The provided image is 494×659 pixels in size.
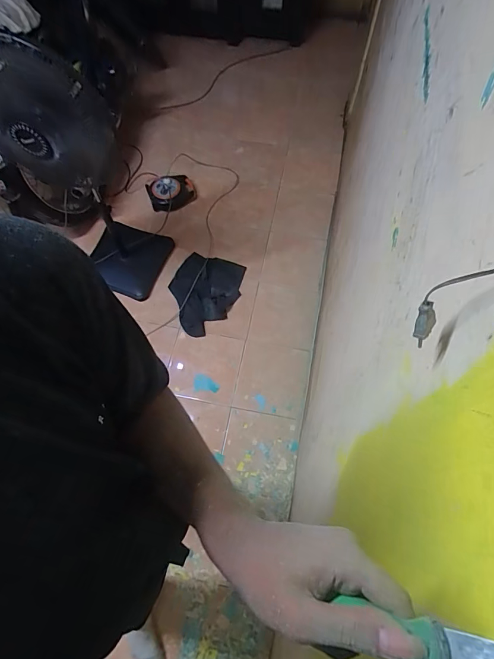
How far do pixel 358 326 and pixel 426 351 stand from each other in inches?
29.88

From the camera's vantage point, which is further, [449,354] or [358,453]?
[358,453]

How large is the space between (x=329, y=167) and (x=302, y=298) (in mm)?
748

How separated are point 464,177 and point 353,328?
799mm

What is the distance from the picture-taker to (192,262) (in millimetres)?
1758

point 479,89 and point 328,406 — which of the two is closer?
point 479,89

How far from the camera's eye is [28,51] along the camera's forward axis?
0.829 m

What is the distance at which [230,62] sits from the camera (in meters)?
1.928

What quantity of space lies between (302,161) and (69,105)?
1317mm

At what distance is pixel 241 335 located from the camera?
1.610m

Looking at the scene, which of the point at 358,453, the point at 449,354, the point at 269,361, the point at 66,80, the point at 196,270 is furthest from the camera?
the point at 196,270

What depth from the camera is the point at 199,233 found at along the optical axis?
180.7cm

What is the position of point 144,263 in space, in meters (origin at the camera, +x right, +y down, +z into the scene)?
(-0.471, -0.304, 1.740)

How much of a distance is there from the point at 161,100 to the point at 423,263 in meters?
1.927

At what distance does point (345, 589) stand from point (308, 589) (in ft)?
0.078

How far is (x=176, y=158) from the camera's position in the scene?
1927 millimetres

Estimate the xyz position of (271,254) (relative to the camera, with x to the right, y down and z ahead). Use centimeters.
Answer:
(11.3, -35.0, 177.9)

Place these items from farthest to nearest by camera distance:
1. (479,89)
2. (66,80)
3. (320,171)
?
(320,171)
(66,80)
(479,89)

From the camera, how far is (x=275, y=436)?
1470 mm

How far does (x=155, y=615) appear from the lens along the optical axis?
4.015ft

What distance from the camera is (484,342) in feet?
1.119

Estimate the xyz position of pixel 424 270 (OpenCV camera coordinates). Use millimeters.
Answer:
(250, -83, 533)

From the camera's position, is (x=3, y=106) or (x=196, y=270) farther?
(x=196, y=270)
